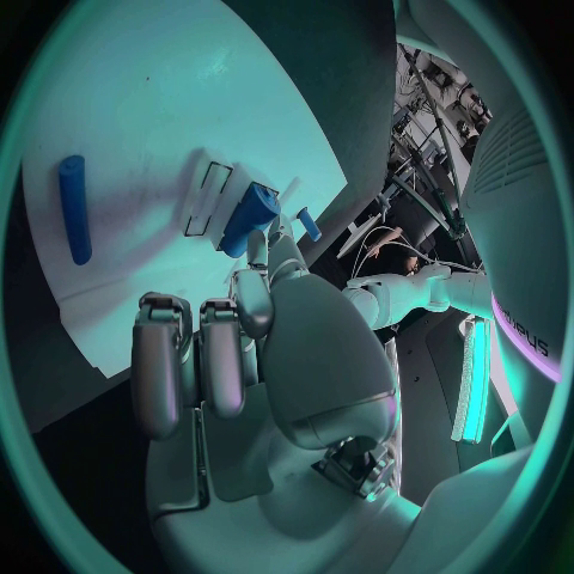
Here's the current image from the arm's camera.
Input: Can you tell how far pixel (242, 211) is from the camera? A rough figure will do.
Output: 5 inches
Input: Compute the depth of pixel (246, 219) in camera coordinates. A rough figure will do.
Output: 5 inches
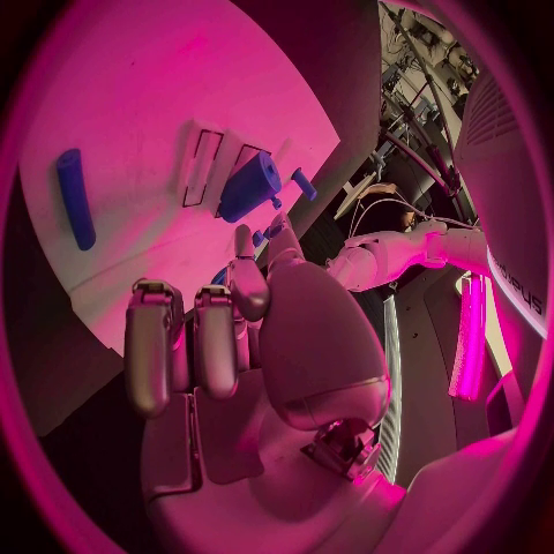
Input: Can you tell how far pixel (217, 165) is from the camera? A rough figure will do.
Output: 4 inches
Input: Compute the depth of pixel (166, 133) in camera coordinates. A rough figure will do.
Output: 3 inches
